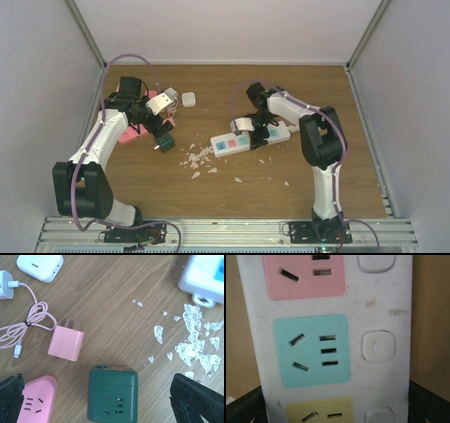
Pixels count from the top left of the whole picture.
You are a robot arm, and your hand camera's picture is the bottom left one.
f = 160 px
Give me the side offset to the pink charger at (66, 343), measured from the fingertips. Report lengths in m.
I'd say 0.040 m left.

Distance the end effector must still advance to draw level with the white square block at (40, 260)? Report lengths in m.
Roughly 0.199 m ahead of the tips.

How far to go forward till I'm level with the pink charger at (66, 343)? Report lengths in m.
About 0.115 m along the axis.

